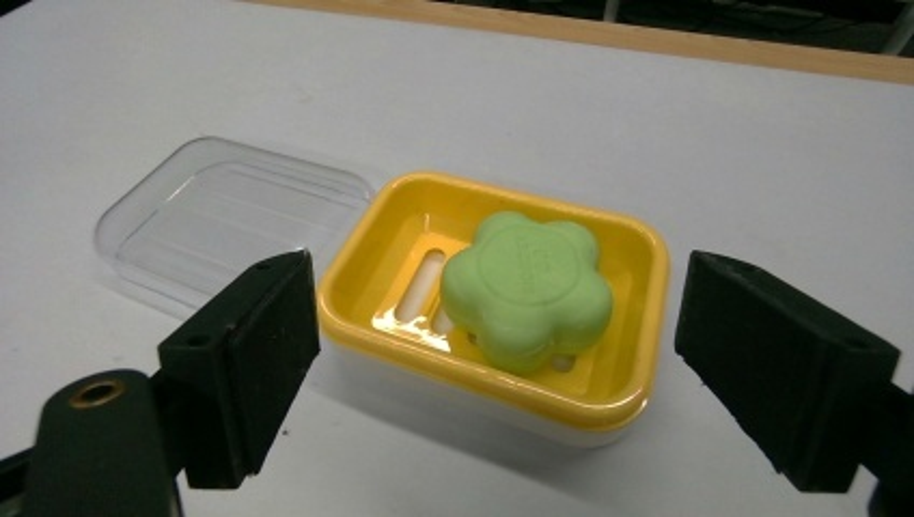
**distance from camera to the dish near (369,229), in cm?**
I'd estimate 20.6 centimetres.

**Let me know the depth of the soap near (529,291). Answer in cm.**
It's roughly 16.6 centimetres from the lens.

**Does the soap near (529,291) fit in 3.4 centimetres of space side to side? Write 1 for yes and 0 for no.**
0

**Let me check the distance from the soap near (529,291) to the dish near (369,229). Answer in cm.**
Somewhere around 7.9 centimetres.

